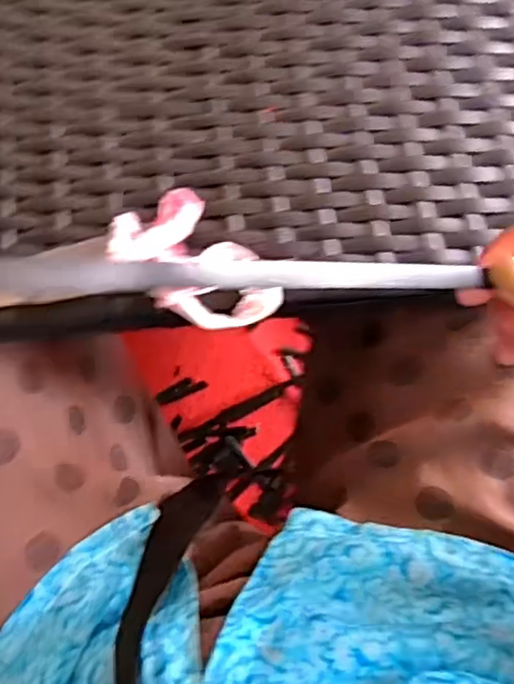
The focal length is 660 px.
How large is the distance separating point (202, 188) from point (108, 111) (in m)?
0.070

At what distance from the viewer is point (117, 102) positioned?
13.91 inches

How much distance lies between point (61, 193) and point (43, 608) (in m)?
0.219

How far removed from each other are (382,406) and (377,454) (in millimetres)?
28

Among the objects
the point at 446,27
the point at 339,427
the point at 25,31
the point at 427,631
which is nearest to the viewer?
the point at 427,631

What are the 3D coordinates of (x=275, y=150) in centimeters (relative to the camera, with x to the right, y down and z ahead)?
(1.0, -10.8, 36.2)

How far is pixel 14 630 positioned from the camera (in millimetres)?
352

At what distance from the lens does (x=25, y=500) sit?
1.164 feet

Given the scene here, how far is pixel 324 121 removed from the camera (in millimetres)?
369

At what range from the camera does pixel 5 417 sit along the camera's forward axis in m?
0.357

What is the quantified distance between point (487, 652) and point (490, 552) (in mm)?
64

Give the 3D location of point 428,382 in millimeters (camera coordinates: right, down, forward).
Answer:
(97, 22, 395)

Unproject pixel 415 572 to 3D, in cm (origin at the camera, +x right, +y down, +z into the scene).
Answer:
(7.9, 11.5, 35.9)

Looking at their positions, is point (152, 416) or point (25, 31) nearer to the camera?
point (25, 31)

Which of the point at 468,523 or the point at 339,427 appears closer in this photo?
the point at 468,523

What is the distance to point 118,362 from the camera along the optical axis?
46.0cm

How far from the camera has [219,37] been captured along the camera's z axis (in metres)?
0.371

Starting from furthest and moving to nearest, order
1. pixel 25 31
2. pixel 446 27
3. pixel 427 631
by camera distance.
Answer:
pixel 446 27, pixel 25 31, pixel 427 631

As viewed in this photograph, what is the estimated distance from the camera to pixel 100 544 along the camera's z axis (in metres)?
0.378

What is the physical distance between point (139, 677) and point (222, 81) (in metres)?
0.307

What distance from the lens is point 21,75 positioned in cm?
34.6

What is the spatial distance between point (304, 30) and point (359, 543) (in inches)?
11.42

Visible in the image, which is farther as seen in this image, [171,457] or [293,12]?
[171,457]
